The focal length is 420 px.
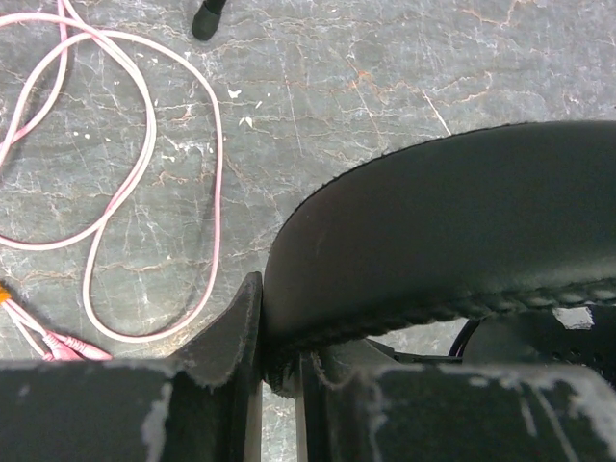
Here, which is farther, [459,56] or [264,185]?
[459,56]

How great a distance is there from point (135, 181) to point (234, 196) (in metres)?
0.077

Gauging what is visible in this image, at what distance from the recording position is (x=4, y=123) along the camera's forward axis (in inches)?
10.19

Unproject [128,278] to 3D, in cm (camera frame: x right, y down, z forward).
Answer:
(-13.1, 3.5, 29.5)

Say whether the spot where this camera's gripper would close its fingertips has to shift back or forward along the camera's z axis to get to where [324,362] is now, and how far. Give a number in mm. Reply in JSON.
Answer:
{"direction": "back", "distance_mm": 72}

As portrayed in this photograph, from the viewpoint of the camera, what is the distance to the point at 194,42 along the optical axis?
12.67 inches

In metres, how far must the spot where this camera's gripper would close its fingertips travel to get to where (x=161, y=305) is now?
0.190

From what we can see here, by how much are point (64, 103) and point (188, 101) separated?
8.6 cm

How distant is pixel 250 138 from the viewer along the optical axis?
0.344 m

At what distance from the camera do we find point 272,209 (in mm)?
353

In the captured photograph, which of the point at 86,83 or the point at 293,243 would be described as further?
the point at 86,83

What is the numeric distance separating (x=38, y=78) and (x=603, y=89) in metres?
0.700

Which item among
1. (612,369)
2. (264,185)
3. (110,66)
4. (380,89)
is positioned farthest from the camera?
(380,89)

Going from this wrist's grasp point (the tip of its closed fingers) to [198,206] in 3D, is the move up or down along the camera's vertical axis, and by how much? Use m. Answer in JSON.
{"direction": "up", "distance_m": 0.038}

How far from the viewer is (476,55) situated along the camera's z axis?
0.481 meters

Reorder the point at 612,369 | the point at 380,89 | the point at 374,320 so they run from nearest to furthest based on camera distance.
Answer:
the point at 374,320 → the point at 612,369 → the point at 380,89

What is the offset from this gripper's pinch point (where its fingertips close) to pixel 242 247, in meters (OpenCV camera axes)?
(-0.044, -0.005, 0.190)

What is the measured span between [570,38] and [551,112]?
0.114m

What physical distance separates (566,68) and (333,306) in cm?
63.9

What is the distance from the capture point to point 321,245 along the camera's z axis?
0.080 meters

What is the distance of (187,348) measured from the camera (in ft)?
0.276

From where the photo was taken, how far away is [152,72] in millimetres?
306

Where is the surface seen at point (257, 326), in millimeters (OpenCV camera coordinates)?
(-12, 23, 98)

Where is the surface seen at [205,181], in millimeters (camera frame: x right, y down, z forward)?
(-81, -39, 324)

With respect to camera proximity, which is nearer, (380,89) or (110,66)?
(110,66)

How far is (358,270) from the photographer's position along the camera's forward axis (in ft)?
0.236

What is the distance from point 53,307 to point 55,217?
0.061 m
